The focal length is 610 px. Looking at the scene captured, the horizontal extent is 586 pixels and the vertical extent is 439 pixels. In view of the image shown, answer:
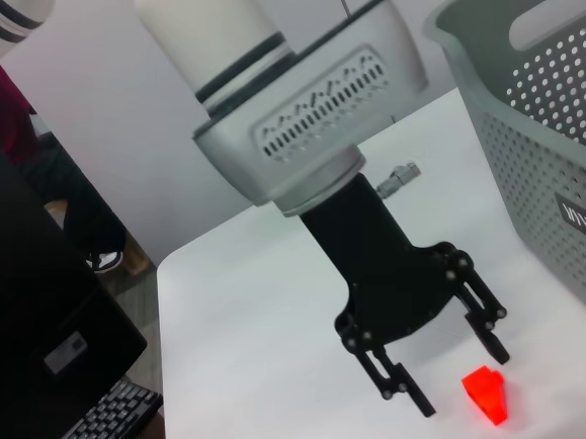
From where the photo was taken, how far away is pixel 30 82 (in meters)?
0.716

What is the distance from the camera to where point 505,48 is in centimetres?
45.8

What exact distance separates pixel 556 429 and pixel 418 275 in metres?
0.121

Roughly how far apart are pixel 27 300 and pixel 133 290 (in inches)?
65.12

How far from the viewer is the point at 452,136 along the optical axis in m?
0.659

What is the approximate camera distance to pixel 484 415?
0.382 metres

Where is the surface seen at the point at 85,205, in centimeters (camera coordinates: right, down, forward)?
(-74.7, -4.9, 223.5)

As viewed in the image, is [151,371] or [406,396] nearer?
[406,396]

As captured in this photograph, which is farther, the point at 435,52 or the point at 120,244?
the point at 120,244

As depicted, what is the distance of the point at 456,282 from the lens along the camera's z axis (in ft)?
1.132

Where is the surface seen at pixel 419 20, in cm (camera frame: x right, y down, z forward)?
(15.6, -24.5, 75.6)

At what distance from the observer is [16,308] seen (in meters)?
0.687

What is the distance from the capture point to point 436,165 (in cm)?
62.9

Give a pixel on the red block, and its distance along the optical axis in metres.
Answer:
[488, 394], 0.372 metres

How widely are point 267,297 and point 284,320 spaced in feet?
0.149

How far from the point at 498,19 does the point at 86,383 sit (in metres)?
0.629

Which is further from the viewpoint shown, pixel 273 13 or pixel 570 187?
pixel 273 13

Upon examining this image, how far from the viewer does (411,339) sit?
18.14 inches
